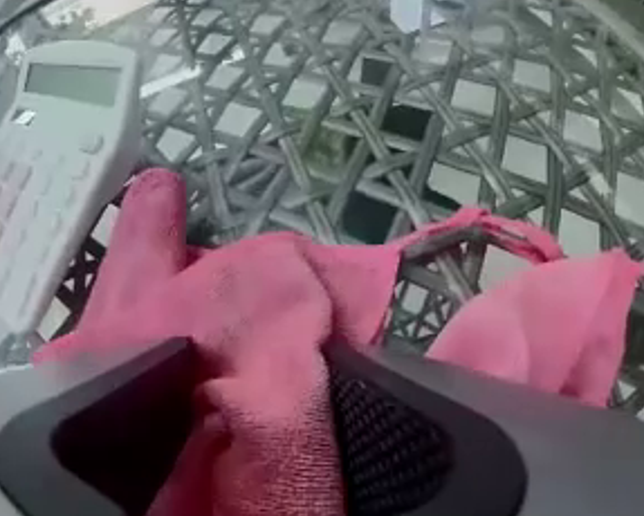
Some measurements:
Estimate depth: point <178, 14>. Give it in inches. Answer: 8.7
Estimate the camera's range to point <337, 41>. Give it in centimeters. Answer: 18.6
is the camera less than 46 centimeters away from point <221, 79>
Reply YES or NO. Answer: YES
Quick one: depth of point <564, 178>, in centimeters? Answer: 14.3
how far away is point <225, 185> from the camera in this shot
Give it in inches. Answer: 6.4
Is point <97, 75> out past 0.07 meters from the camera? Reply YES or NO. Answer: YES
